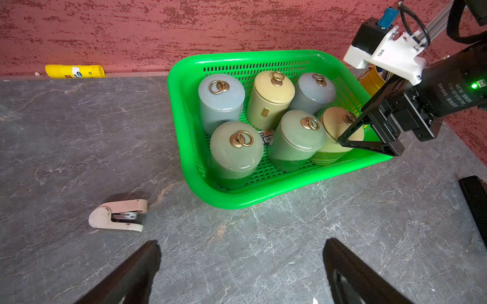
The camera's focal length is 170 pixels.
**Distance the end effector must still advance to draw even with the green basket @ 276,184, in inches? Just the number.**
4.7

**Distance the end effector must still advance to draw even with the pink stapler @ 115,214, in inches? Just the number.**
4.5

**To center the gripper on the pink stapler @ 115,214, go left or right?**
left

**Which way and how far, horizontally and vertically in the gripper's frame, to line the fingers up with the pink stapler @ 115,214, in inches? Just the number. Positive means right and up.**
[-7.0, -3.8]

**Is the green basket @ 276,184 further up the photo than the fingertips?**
yes

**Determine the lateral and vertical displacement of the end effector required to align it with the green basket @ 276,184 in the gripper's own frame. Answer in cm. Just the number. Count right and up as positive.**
[4.6, -4.9]

